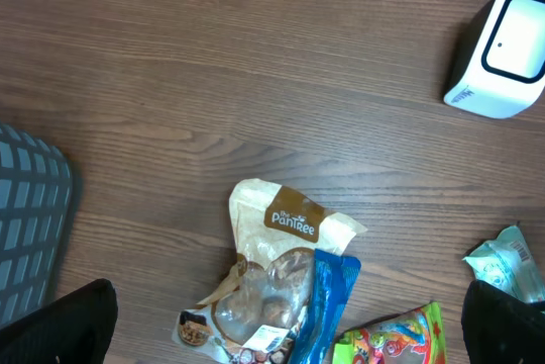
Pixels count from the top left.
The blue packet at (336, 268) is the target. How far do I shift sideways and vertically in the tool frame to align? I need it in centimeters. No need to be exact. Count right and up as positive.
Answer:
(6, -18)
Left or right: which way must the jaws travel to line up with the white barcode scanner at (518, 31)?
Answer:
right
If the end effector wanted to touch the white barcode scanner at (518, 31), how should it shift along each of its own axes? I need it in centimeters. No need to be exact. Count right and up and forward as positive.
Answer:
(25, 6, 32)
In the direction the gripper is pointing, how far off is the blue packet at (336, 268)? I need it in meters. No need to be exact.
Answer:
0.23
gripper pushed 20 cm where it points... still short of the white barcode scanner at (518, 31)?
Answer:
yep
